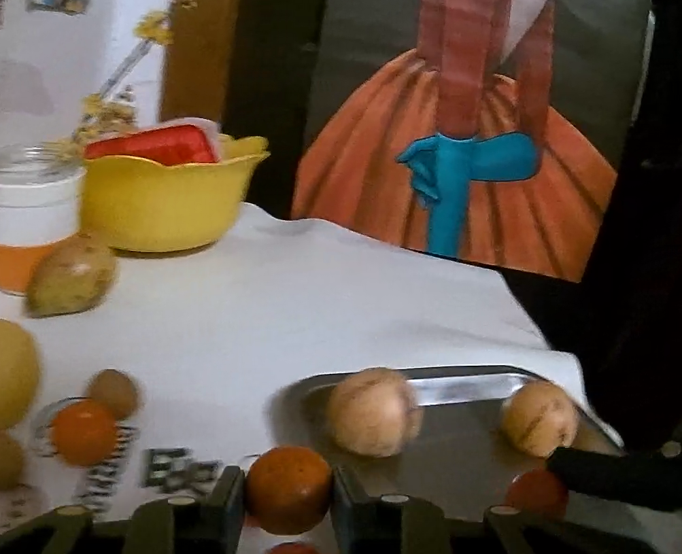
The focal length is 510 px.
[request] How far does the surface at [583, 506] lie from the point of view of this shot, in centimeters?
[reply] ~23.5 centimeters
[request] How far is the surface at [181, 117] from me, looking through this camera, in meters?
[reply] ~0.564 meters
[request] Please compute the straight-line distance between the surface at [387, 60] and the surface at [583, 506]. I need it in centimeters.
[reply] ~71.0 centimeters
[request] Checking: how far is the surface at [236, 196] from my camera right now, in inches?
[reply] ~17.9 inches
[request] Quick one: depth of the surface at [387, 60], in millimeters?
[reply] ~762 millimeters
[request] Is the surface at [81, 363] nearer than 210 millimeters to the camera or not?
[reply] no
